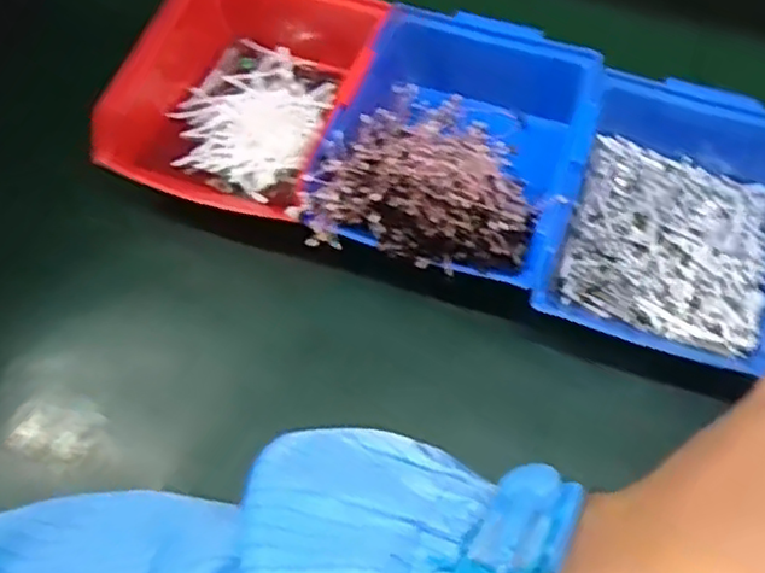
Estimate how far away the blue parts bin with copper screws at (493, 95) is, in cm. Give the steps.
Edge pixels: (541, 37), (452, 270)
Physical size ≈ 13.7 cm
Size in the image = √((541 - 452)² + (270 - 37)²) = 249 px
Focal length ≈ 800 px
Depth = focal length × physical size / size in the image = 800 × 13.7 / 249 = 44.0 cm
